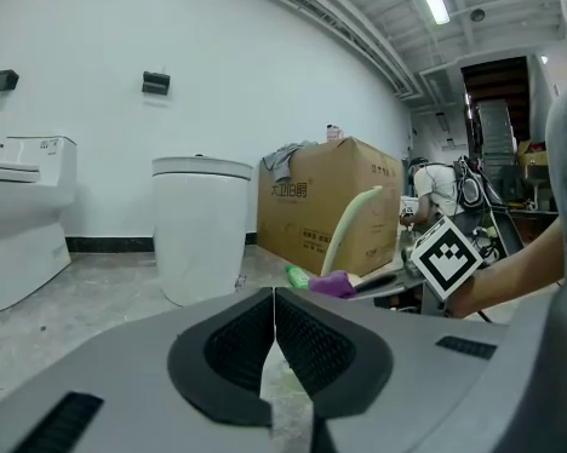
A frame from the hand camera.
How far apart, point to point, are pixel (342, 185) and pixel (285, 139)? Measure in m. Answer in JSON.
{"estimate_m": 0.89}
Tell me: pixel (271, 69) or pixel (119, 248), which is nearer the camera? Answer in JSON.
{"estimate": "pixel (119, 248)"}
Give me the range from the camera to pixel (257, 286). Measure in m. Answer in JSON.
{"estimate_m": 0.77}
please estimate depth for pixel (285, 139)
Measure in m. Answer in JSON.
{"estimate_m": 1.42}
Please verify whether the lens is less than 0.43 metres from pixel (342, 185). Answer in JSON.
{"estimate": false}
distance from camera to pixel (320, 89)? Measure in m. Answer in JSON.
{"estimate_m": 1.56}
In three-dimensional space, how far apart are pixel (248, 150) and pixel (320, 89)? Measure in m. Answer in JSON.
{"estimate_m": 1.12}
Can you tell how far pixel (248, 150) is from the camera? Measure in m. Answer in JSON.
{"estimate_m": 1.26}
